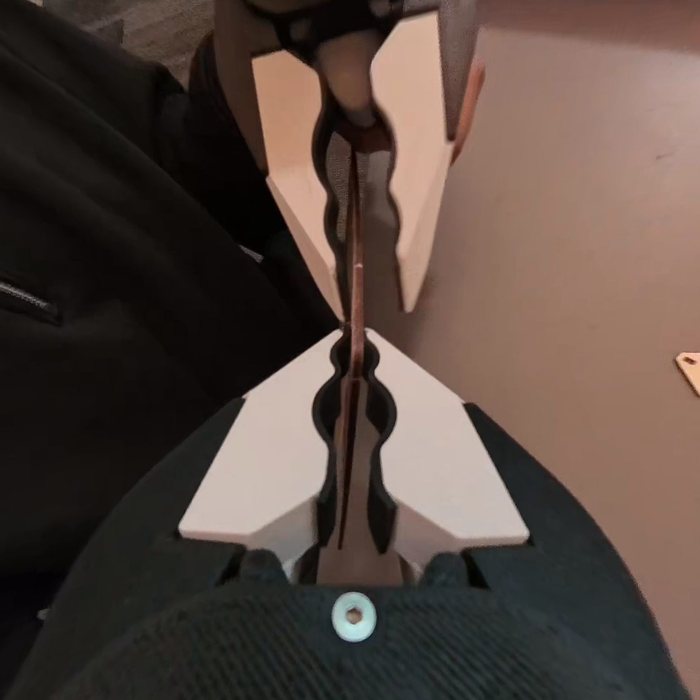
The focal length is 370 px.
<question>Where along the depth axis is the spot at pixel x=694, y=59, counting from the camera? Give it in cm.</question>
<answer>~23.0 cm</answer>
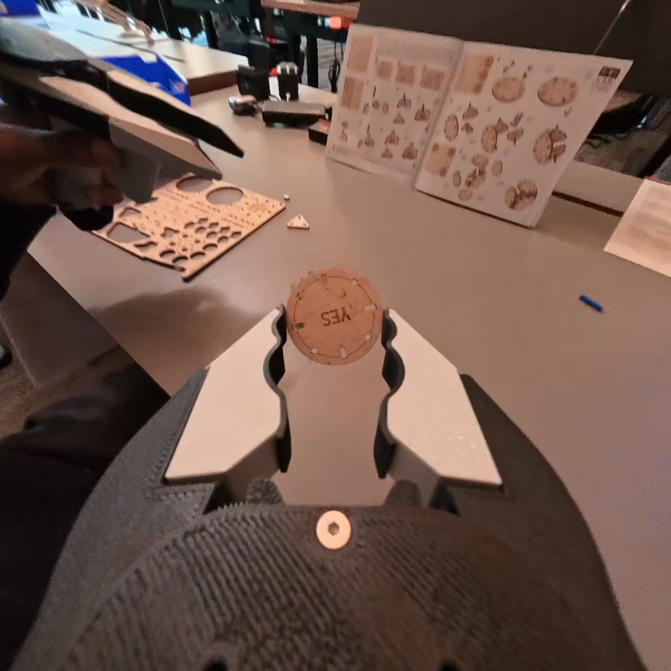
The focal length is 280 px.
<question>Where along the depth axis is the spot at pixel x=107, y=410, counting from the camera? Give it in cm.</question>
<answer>~33.4 cm</answer>
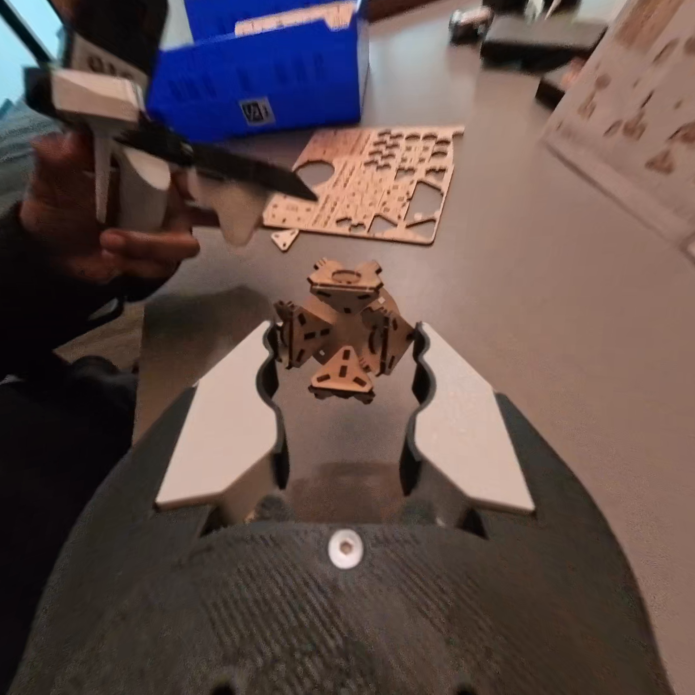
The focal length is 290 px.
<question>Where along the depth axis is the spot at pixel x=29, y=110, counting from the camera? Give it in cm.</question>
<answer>~277.5 cm</answer>
